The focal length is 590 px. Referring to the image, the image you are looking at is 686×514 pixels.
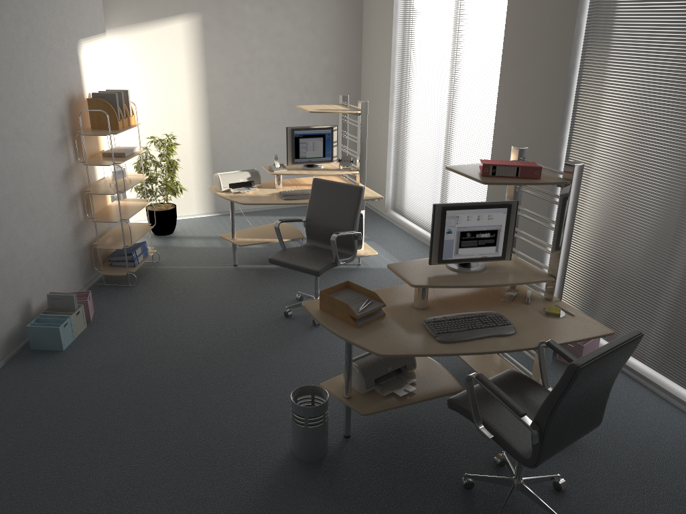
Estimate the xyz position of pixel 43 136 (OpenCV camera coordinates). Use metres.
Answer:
(-2.31, -0.93, 4.59)

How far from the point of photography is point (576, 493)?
122 inches

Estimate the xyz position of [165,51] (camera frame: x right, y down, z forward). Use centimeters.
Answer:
(-195, -226, 653)

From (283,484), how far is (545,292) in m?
1.88

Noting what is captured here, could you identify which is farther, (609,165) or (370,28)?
(370,28)

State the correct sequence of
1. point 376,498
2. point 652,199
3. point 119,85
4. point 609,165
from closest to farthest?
point 376,498 < point 652,199 < point 609,165 < point 119,85

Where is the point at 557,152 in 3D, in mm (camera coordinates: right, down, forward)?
(1637, -797, 4544)

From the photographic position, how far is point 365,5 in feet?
23.5

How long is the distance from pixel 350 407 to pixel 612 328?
221 centimetres

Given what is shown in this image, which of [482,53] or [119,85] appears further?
[119,85]

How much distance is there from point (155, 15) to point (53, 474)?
495cm

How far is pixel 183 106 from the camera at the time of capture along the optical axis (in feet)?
22.3

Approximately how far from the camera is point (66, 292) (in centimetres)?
481

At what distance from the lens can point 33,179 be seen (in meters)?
4.47

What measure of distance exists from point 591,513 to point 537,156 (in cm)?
275

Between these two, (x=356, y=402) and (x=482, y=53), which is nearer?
(x=356, y=402)

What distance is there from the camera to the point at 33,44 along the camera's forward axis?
4412 millimetres

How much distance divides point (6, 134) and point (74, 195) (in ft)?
3.32

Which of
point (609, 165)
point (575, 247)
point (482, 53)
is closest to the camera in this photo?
point (609, 165)

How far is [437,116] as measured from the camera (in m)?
6.12

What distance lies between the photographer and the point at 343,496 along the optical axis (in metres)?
3.06

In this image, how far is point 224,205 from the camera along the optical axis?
7400 millimetres

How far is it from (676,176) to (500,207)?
1.22m
